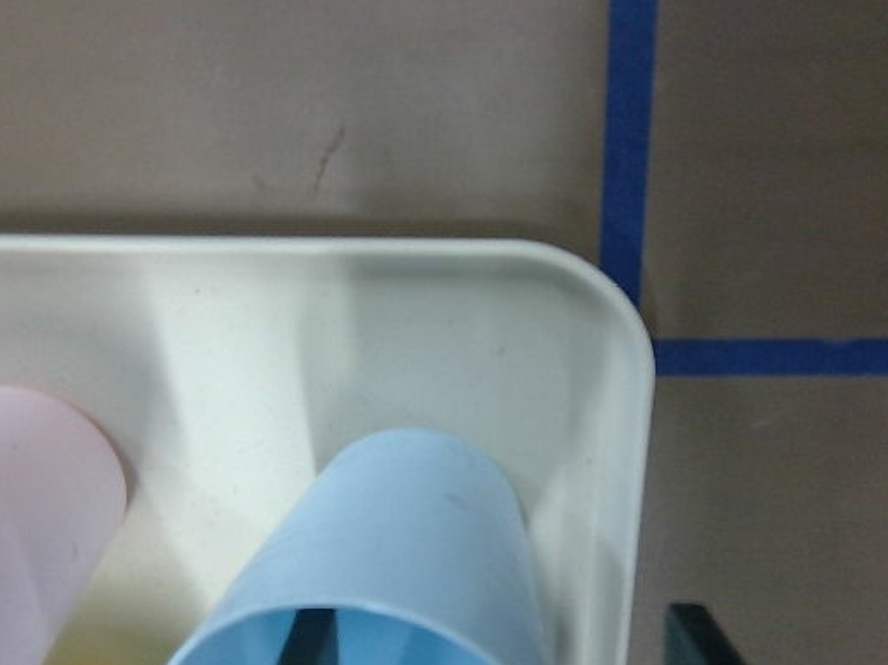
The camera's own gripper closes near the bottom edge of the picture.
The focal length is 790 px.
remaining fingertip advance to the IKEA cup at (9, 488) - 0.025 m
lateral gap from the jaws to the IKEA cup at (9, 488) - 0.114 m left
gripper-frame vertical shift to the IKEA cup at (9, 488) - 0.023 m up
